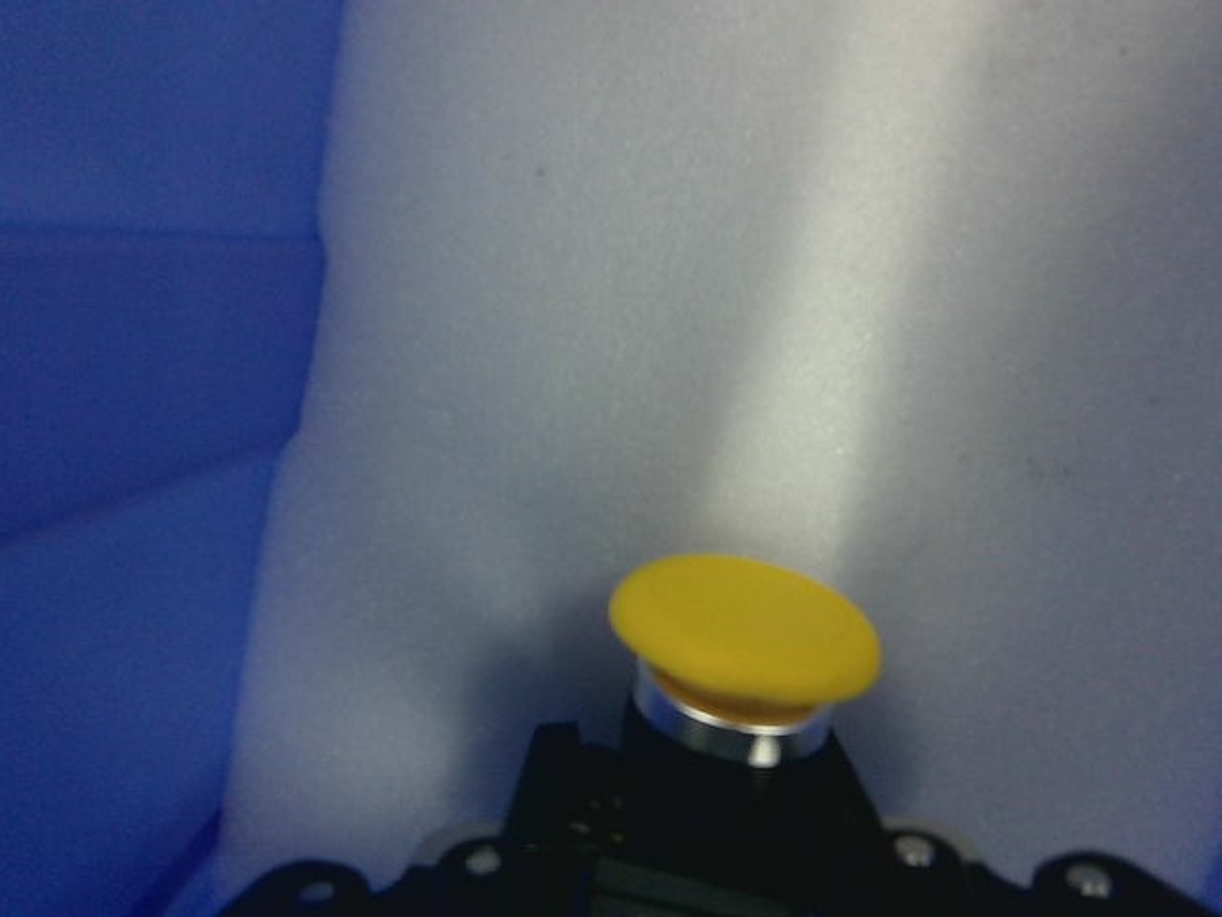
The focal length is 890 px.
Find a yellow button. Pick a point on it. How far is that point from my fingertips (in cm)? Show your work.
Where the fingertips would meet: pixel (680, 778), depth: about 16.0 cm
Yellow button: pixel (745, 639), depth: about 13.0 cm
Forward = object depth - fingertip depth = 13.0 - 16.0 = -3.0 cm
Right of the fingertips: about 0.7 cm
Down from the fingertips: about -3.1 cm
Distance = sqrt(forward^2 + right^2 + down^2) = sqrt((-3.0)^2 + 0.7^2 + (-3.1)^2) = 4.4 cm
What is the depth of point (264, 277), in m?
0.126
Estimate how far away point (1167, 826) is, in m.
0.155
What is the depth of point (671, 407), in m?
0.147
